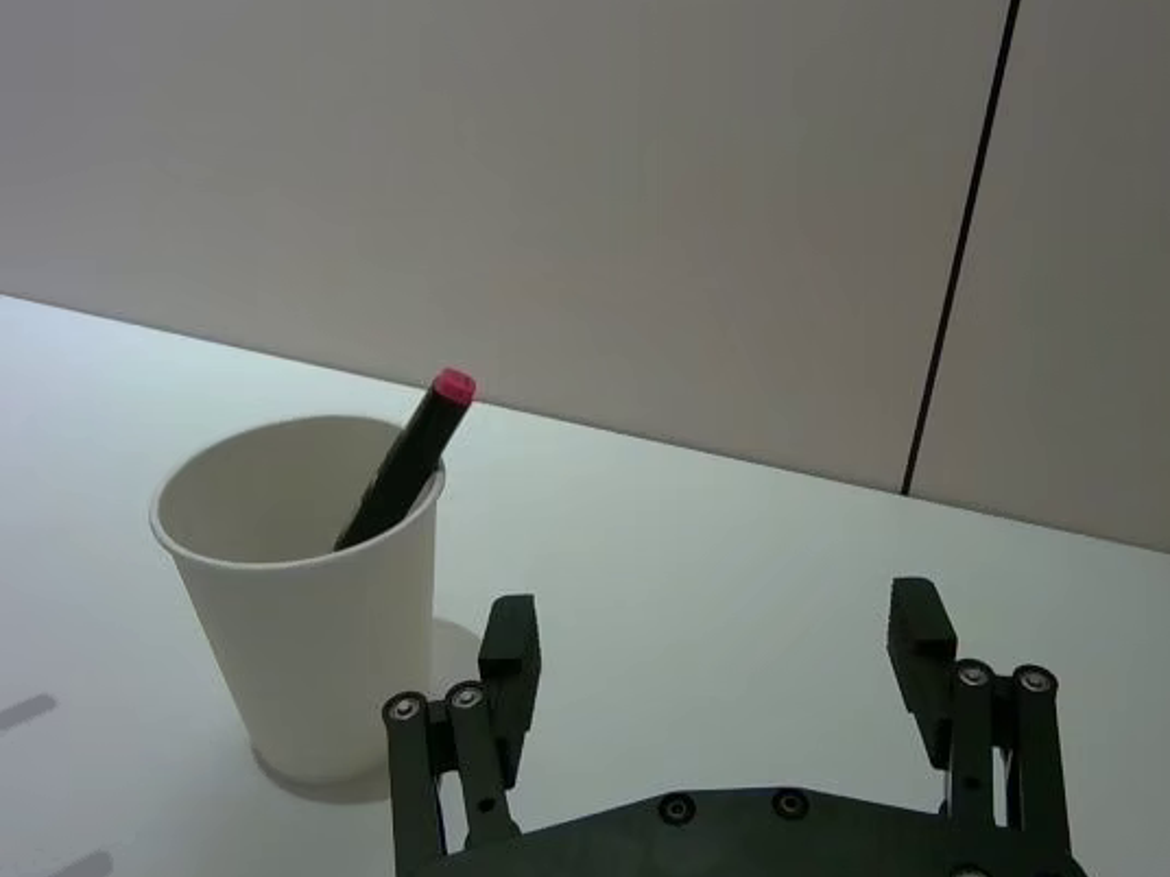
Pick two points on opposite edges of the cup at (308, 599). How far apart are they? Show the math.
Actual span ≈ 7.5 cm
Edge pixels: (210, 645), (432, 542)
Span in pixels = √((432 − 210)² + (645 − 542)²) = 245 px
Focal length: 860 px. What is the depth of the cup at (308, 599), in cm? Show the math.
Distance = focal length × actual span / span in pixels = 860 × 7.5 / 245 = 26.3 cm
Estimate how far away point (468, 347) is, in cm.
53.5
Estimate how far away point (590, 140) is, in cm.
45.5
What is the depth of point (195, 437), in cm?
49.0
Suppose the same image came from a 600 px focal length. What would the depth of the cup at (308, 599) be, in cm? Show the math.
Distance = focal length × actual span / span in pixels = 600 × 7.5 / 245 = 18.4 cm
